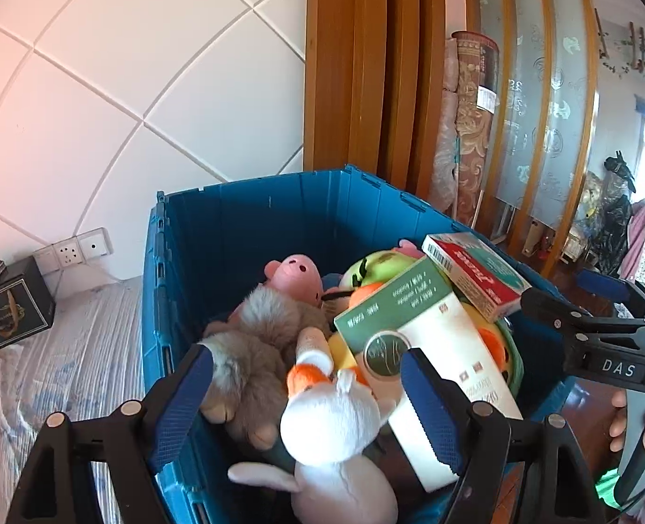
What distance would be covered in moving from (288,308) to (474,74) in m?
1.097

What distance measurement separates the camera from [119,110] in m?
0.477

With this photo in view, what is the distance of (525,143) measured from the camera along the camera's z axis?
3.089 ft

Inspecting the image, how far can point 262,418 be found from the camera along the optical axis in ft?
0.501

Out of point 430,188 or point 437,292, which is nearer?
point 437,292

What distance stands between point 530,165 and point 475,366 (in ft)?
4.084

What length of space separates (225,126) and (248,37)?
0.830 feet

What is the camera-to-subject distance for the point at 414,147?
865mm

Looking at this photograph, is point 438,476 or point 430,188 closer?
point 438,476

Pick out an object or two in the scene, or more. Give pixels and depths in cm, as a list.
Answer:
- tall green-and-white carton (450,337): 14.7 cm
- white plush duck (328,420): 10.9 cm

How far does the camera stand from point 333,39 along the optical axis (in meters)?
0.561

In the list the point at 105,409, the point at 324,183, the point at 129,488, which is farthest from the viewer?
the point at 324,183

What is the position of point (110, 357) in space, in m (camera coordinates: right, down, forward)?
(-0.437, 0.197, 0.456)

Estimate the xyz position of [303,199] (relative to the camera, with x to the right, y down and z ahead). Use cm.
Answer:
(-3.7, -12.6, 56.9)

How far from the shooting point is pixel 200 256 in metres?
0.516

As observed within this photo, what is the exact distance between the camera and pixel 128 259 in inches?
25.94

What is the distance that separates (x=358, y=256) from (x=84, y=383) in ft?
2.048

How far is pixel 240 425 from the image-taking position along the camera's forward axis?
0.153 m
